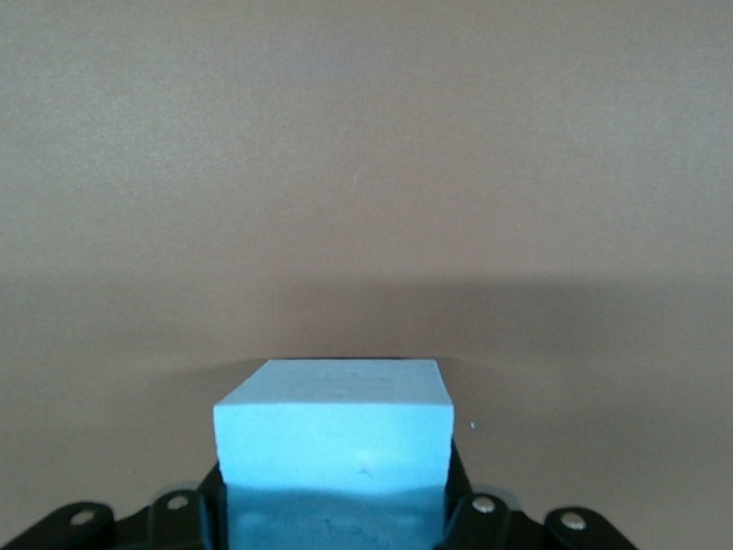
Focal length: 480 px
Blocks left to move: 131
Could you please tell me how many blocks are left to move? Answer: 131 blocks
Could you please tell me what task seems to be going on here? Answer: The gripper seems to be grasping or holding a light blue block.
What's the camera's distance to the spot at (672, 73)? Answer in mm. Answer: 178 mm
When you look at this picture and think about how far things are from the camera, which would you say is nearer, the blue block located at (336, 437) or the spot at (383, 72)? Answer: the blue block located at (336, 437)
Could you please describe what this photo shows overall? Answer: A light blue block with a smooth, matte look sits at the bottom centre of the view, between black gripper parts fitted with silver screws. Behind it is a plain grey-beige surface with soft shadows across it and no other large objects.
